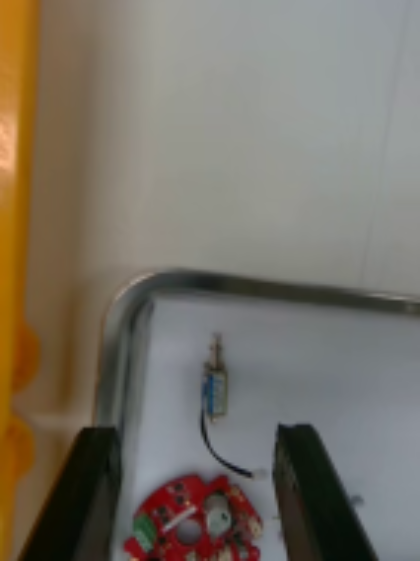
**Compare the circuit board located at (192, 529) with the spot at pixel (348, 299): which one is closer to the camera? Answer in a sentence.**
Of the spot at pixel (348, 299) and the circuit board located at (192, 529), the one nearer the lens is the spot at pixel (348, 299).

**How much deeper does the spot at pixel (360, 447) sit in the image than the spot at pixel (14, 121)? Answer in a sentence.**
Seen from the camera, the spot at pixel (360, 447) lies further off than the spot at pixel (14, 121) by about 0.126m.

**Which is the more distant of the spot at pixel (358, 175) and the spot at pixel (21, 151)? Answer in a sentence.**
Of the spot at pixel (358, 175) and the spot at pixel (21, 151), the one farther from the camera is the spot at pixel (358, 175).

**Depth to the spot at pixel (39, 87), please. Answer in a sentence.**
The camera sees the spot at pixel (39, 87) at a depth of 0.196m.

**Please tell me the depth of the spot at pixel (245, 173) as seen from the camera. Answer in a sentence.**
Seen from the camera, the spot at pixel (245, 173) lies at a depth of 0.223m.

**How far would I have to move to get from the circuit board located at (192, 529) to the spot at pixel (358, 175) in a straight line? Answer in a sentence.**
The vector from the circuit board located at (192, 529) to the spot at pixel (358, 175) has a length of 0.268m.

